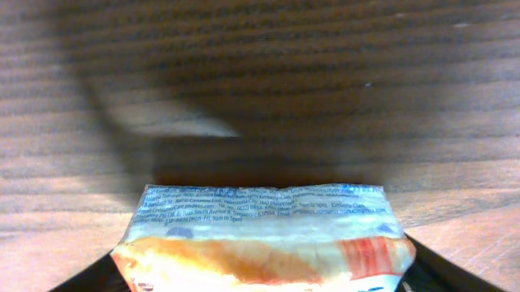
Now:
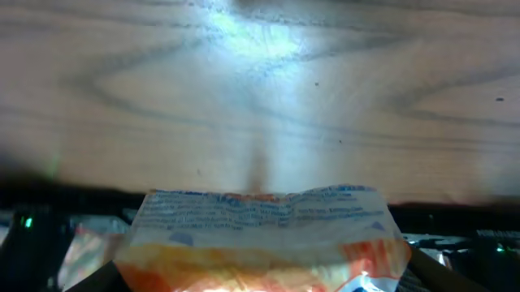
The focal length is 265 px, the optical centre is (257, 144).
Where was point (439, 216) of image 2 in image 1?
out of view
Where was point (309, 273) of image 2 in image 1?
moved
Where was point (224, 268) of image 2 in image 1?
moved
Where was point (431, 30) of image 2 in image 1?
out of view
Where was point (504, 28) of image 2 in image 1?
out of view
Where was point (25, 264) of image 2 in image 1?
out of view
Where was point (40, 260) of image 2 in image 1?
out of view
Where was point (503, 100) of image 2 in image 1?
out of view
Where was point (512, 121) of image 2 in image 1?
out of view
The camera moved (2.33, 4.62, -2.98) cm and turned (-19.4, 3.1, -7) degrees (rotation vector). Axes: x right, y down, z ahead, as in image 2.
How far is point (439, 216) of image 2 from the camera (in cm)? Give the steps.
In image 1: out of view, so can't triangulate
Depth ≈ 28.5 cm
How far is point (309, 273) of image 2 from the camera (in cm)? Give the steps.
In image 1: it moved, so can't triangulate
Depth ≈ 6.4 cm
